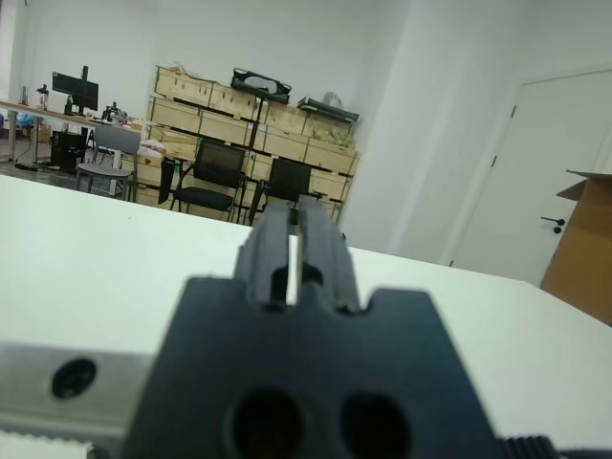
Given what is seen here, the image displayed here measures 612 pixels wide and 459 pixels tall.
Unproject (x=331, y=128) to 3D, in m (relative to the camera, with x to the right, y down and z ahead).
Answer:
(0.391, -1.020, 2.798)

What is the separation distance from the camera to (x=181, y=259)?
42.1 centimetres

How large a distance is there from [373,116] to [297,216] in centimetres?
269.6

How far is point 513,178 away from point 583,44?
977 mm

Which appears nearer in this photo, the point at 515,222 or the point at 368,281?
the point at 368,281

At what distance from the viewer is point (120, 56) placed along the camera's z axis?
350.4 centimetres

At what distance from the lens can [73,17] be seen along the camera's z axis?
11.038ft

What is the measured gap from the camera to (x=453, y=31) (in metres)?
2.250

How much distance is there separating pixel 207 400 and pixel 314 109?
2.911 m

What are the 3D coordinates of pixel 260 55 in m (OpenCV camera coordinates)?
(-0.311, -1.737, 2.786)

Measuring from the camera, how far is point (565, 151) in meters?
1.872

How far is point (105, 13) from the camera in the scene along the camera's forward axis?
133.82 inches

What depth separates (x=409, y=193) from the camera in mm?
2645

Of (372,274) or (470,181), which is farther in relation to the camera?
(470,181)

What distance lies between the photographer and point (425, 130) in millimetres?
2495

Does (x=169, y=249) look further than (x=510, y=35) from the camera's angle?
No

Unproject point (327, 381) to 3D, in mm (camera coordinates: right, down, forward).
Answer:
(6, 25, 47)

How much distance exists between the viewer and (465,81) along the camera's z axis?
2358 millimetres

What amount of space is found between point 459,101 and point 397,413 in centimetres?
297.7

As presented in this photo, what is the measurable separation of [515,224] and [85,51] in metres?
4.994

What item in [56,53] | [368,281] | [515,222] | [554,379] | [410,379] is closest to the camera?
[410,379]

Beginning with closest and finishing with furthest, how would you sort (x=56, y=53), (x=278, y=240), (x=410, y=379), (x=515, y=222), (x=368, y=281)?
1. (x=410, y=379)
2. (x=278, y=240)
3. (x=368, y=281)
4. (x=515, y=222)
5. (x=56, y=53)

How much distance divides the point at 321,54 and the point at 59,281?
3152 millimetres
